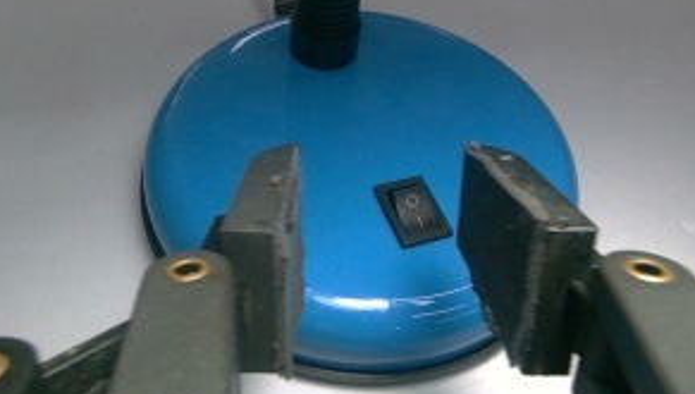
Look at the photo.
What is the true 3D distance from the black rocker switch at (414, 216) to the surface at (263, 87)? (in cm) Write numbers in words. Seven centimetres
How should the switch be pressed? Press one end of it gently until it tips over, without pushing hard on the base.
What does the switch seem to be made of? The switch seems to be made of plastic.
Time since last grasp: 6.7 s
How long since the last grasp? 6.7 seconds
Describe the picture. Two dark gripper fingers are open above a shiny, round blue base with a black rocker switch and a black post, on a pale grey surface.
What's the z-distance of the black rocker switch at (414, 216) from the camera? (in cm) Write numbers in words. Fourteen centimetres
